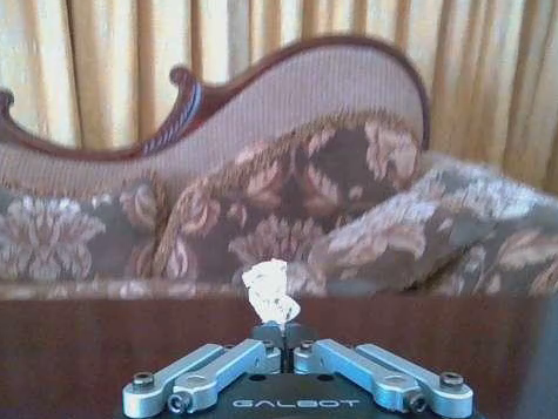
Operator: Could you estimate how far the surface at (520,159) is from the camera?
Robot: 2244 mm.
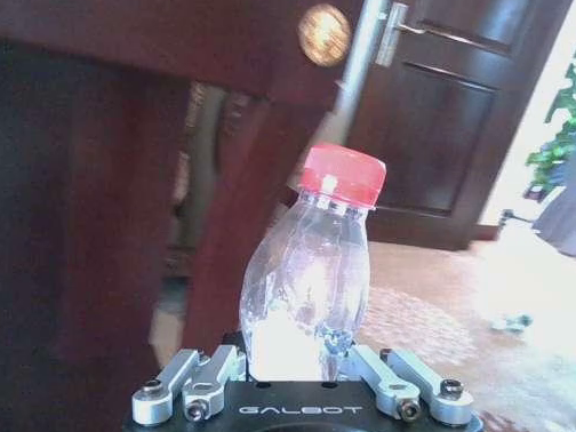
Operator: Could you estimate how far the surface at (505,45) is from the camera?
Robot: 1897 mm.
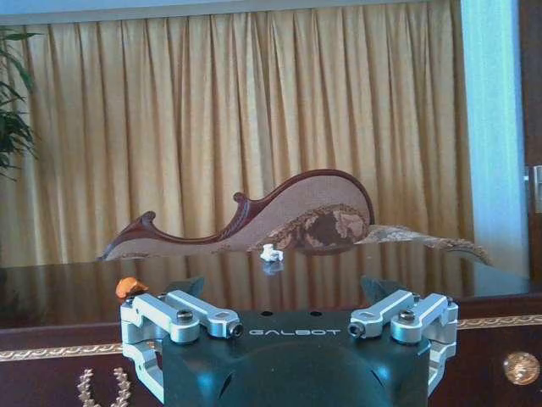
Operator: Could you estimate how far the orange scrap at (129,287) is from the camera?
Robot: 515 mm.
